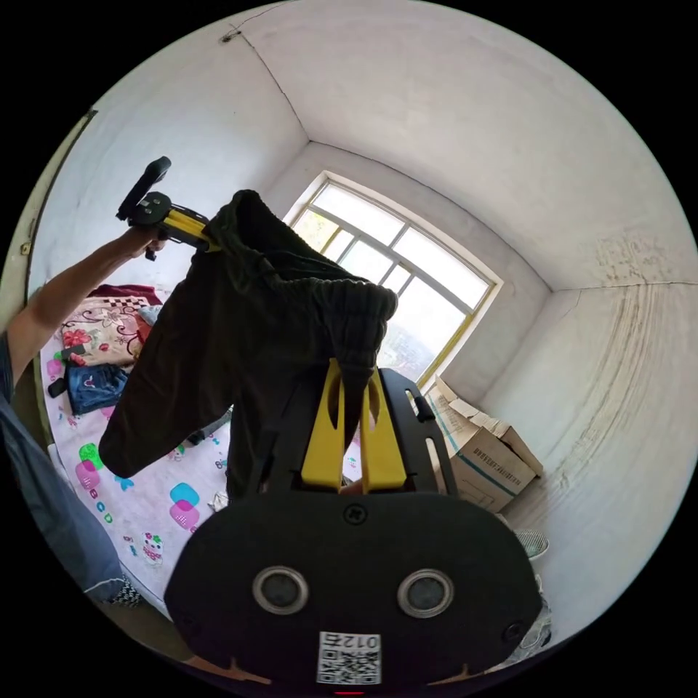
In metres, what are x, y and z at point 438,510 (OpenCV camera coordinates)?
(0.025, 0.043, 0.044)

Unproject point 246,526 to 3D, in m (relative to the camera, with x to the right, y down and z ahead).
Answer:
(-0.028, 0.045, 0.039)

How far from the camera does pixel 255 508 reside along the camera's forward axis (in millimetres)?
43

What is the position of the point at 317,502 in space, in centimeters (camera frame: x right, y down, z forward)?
(-0.9, 4.0, 4.7)

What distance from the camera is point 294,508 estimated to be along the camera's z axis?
4.5cm

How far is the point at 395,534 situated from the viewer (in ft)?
0.131

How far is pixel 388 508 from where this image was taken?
46 millimetres

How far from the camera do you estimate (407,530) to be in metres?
0.040

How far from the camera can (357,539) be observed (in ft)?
0.127

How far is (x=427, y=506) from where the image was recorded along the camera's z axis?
0.045m

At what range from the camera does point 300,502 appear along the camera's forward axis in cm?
4.6

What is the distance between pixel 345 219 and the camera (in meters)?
2.576
